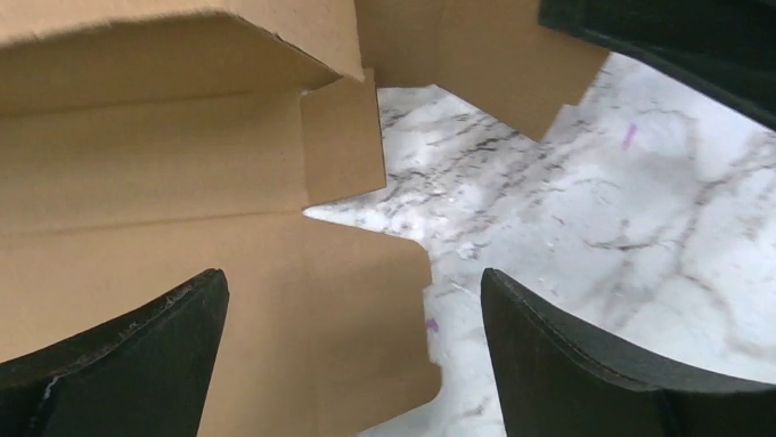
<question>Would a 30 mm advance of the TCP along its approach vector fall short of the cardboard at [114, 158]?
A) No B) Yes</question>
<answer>B</answer>
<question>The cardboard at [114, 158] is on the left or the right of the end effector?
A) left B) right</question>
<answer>A</answer>
